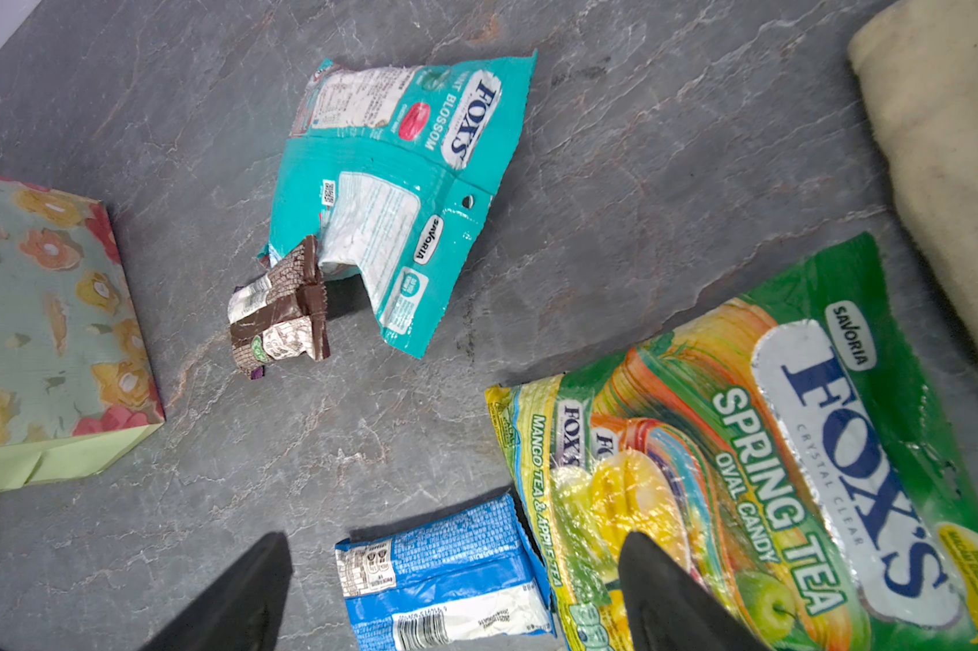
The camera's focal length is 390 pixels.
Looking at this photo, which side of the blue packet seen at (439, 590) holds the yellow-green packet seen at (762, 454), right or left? right
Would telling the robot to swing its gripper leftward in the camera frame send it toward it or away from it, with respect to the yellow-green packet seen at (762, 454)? away from it
